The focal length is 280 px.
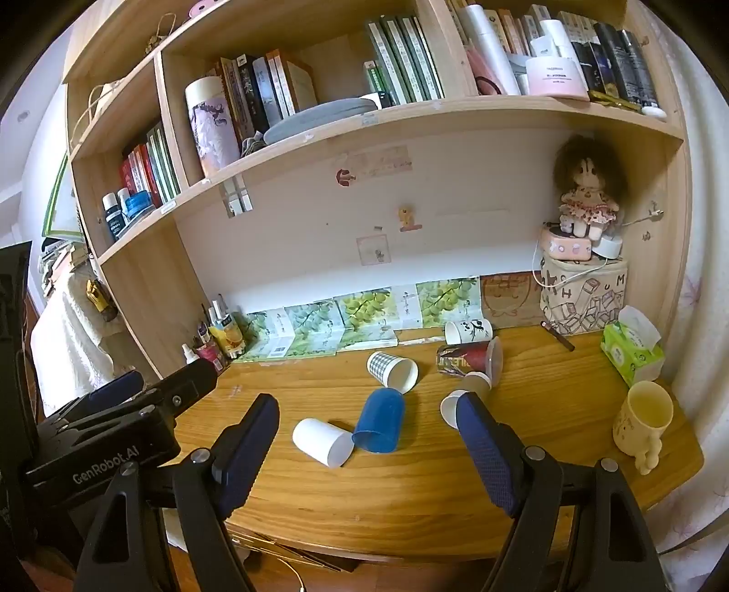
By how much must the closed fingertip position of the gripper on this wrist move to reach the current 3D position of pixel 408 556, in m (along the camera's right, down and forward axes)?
(0.049, 0.258, 0.130)

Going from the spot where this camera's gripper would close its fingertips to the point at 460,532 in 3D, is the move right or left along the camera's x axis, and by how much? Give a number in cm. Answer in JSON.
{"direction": "right", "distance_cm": 11.5}

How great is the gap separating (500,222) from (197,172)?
58.8 centimetres

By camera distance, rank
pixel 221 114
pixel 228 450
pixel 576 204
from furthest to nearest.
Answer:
pixel 576 204, pixel 221 114, pixel 228 450

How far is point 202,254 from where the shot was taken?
701 millimetres

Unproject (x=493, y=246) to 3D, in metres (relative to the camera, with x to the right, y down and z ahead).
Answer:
(0.282, -0.170, 0.576)

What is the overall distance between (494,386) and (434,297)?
0.29 m

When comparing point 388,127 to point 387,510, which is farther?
point 388,127

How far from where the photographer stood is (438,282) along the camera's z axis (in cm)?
64.7

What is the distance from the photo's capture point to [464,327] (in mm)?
537

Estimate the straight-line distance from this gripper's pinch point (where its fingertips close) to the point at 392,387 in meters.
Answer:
0.38

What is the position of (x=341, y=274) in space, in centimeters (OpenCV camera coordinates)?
(-6.8, -11.5, 67.8)

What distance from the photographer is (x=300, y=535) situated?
0.31 meters

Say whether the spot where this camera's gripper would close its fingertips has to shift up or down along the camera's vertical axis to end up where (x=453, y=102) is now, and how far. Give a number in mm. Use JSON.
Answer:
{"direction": "up", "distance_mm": 264}

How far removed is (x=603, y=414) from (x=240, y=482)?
51.0 cm

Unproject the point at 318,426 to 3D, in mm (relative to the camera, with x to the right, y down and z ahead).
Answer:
(-80, 167, 421)

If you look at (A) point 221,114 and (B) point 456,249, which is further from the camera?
(B) point 456,249

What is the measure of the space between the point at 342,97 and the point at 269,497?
2.493 ft

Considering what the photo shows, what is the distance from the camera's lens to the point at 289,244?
2.143 ft

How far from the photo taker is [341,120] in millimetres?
246

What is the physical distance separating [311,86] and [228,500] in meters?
0.65

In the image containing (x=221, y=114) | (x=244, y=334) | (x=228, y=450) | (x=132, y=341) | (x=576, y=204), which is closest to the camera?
(x=228, y=450)

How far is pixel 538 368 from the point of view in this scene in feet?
1.52

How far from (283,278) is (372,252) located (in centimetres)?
24.8

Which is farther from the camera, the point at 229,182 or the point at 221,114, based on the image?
the point at 229,182

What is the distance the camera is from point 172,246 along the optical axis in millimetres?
643

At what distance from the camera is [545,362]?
47.1cm
